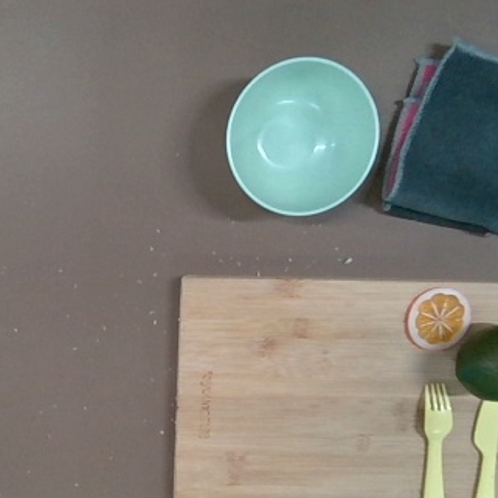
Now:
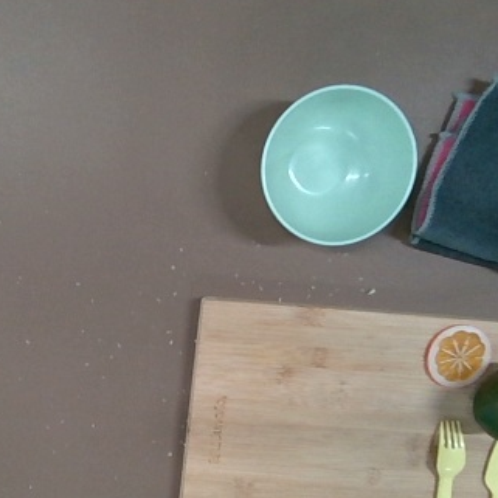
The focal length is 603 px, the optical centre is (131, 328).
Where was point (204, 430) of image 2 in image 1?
[192, 406]
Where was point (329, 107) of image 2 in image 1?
[290, 81]
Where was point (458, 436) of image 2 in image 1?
[444, 398]
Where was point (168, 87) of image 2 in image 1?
[134, 73]
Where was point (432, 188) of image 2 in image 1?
[399, 154]
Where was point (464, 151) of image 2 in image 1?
[429, 115]
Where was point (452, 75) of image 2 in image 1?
[413, 41]
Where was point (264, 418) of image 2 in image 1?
[250, 391]
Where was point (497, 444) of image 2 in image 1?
[483, 404]
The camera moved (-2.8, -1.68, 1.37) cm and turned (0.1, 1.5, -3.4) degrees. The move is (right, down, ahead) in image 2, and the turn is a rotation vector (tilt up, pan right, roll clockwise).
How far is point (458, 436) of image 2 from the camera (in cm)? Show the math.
Match in image 1: (444, 398)
Lens distortion: small
With the camera's turn undone = (444, 398) rotated by (-0.1, -1.5, 3.4) degrees = (420, 416)
Disparity in x = 420 - 458 = -38 px
Pixels from centre = 420 - 131 = 289 px
Depth = (focal length · move right - pixels from centre · move ahead) / disparity = (603 · (-2.8) - 289 · 1.37) / (-38) = (-1688.4 - 395.93) / (-38) = -2084.33 / (-38) = 54.9 cm
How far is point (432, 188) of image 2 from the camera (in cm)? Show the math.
Match in image 1: (399, 154)
Lens distortion: small
With the camera's turn undone = (399, 154) rotated by (-0.1, -1.5, 3.4) degrees = (390, 173)
Disparity in x = 390 - 432 = -42 px
Pixels from centre = 390 - 131 = 259 px
Depth = (focal length · move right - pixels from centre · move ahead) / disparity = (603 · (-2.8) - 259 · 1.37) / (-42) = (-1688.4 - 354.83) / (-42) = -2043.23 / (-42) = 48.6 cm
